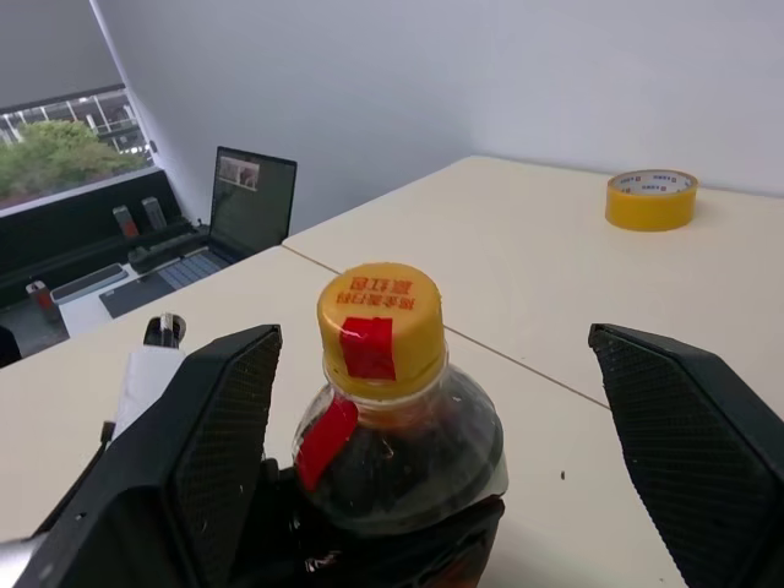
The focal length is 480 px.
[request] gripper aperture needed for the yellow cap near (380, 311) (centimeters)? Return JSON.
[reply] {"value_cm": 2.3}
